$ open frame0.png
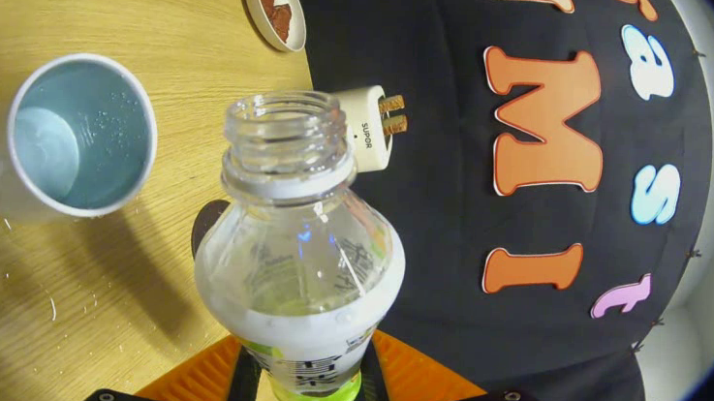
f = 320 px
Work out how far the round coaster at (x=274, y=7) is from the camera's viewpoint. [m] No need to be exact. I'd say 0.46 m.
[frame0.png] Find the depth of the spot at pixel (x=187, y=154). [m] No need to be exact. Looks like 0.31 m.
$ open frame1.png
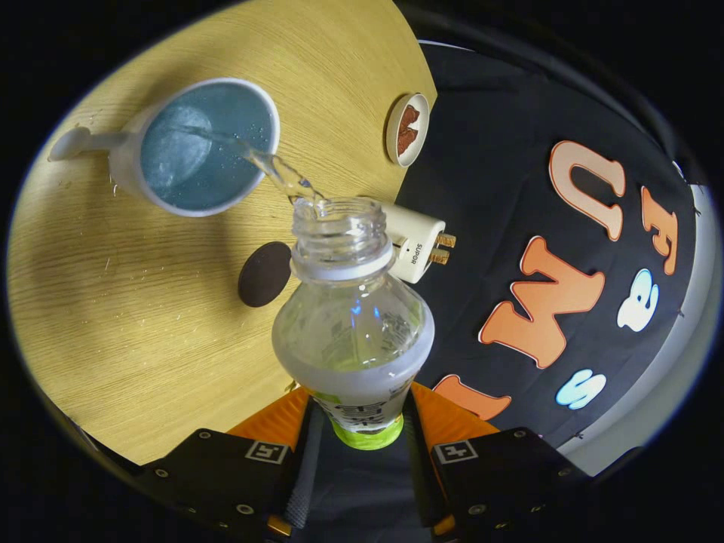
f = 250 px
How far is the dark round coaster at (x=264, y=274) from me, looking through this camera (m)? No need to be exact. 0.35 m.
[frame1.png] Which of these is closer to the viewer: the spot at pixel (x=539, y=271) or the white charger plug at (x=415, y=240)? It looks like the white charger plug at (x=415, y=240) is nearer.
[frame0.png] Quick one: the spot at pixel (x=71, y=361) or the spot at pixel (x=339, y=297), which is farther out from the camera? The spot at pixel (x=71, y=361) is the farther one.
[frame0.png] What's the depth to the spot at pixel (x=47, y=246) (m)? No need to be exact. Depth: 0.15 m.
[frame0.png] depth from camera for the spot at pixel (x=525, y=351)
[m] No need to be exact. I'd say 0.80 m.
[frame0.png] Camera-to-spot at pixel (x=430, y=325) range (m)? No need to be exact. Looks like 0.82 m.
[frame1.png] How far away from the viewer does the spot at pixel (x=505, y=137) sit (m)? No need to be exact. Maybe 0.54 m.
